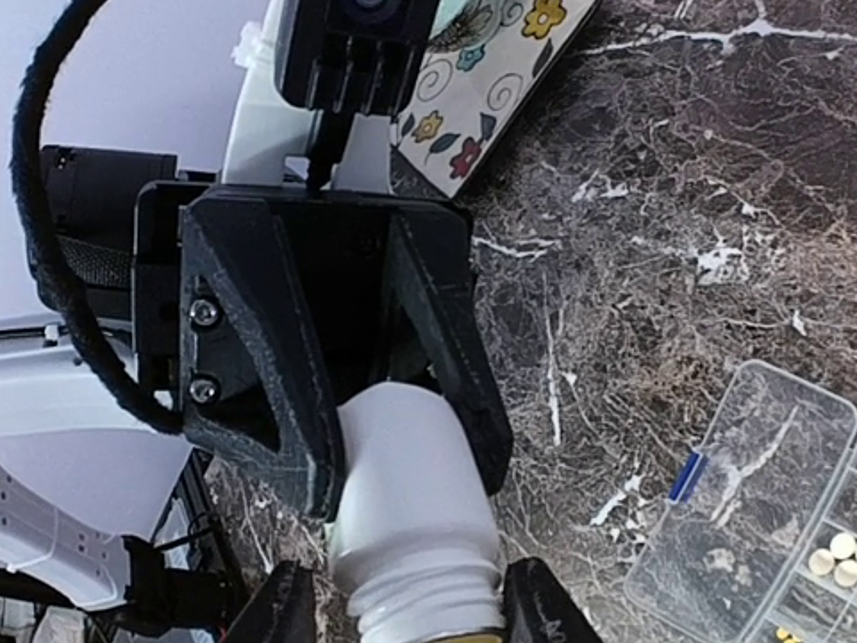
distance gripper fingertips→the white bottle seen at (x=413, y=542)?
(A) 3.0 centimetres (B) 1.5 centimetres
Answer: (B)
